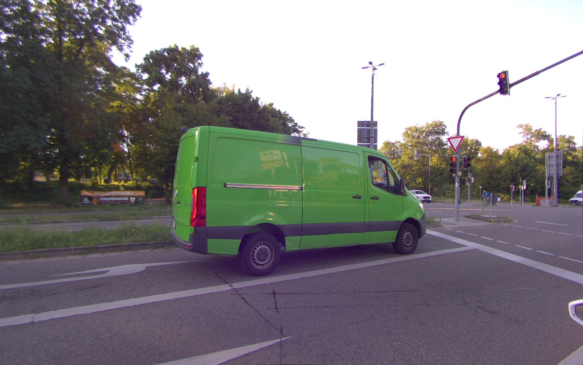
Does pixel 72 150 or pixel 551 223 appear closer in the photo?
pixel 551 223

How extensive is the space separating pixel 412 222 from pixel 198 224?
5115 millimetres

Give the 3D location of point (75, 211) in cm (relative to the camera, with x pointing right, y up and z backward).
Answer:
(-1131, -133, -1547)

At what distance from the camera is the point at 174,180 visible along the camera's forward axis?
520 cm

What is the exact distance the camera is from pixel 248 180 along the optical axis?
15.9 ft

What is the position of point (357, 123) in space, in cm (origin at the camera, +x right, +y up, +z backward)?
(703, 648, -3273)

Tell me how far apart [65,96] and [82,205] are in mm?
6658

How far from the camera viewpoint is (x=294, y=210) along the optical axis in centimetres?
523

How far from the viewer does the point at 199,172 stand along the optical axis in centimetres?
448

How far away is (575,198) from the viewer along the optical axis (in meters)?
46.5

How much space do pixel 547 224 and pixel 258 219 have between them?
13739mm

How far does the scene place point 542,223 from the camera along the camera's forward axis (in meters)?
13.1

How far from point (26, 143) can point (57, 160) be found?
240 centimetres

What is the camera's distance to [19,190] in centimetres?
2812

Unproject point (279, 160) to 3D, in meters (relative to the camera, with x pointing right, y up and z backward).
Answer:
(-0.24, 0.40, -5.14)

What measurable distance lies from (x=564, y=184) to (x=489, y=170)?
14.1 m

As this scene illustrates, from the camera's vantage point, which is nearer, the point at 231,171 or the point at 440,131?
the point at 231,171

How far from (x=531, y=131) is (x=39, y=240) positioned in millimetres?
99535

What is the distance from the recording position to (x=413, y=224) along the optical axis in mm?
7048

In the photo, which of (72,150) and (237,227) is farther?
(72,150)

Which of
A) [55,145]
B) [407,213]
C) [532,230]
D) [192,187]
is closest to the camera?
[192,187]

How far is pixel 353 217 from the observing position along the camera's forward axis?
235 inches

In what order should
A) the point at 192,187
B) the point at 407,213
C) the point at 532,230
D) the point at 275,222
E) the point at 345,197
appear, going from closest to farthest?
the point at 192,187 → the point at 275,222 → the point at 345,197 → the point at 407,213 → the point at 532,230
